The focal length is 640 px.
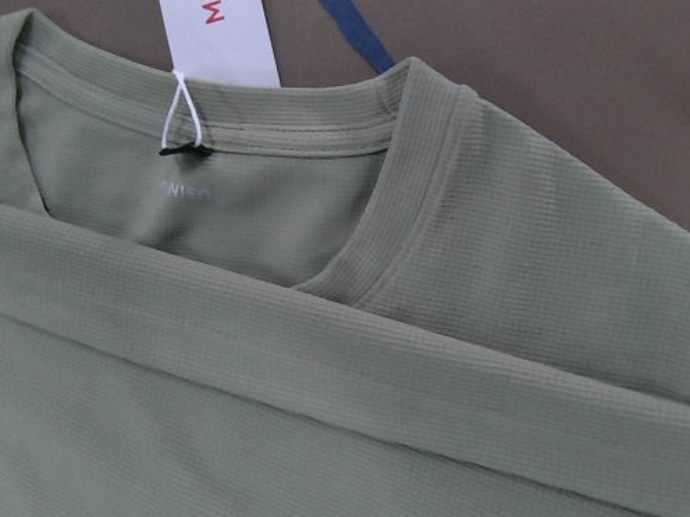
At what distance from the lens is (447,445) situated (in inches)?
9.29

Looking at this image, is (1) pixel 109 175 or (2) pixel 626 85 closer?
(2) pixel 626 85

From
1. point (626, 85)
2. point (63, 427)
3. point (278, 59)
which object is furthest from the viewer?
point (63, 427)

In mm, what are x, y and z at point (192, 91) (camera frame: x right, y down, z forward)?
(-60, -66, 251)

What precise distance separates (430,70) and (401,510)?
0.535ft

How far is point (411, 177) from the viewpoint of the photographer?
0.236 meters

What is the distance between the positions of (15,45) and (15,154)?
0.151 ft

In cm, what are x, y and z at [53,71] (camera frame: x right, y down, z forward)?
(-12.0, -7.7, 26.2)

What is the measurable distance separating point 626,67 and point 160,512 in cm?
24.4

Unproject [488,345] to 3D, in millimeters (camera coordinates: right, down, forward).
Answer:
(52, 31, 234)

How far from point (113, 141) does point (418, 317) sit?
0.141 m

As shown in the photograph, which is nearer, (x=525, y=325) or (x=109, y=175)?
(x=525, y=325)

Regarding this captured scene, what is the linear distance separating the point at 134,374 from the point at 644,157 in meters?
0.210

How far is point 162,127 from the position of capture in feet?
0.838

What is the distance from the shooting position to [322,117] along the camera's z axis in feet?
0.792

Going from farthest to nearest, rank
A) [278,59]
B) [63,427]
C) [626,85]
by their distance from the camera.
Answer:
[63,427], [278,59], [626,85]

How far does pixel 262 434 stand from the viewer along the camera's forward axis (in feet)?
0.830

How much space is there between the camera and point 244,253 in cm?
25.1

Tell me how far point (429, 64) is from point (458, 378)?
115 mm

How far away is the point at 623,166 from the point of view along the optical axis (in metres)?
0.223

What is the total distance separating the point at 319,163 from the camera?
0.797ft

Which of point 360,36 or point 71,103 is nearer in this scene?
point 360,36

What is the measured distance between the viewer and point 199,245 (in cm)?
25.5
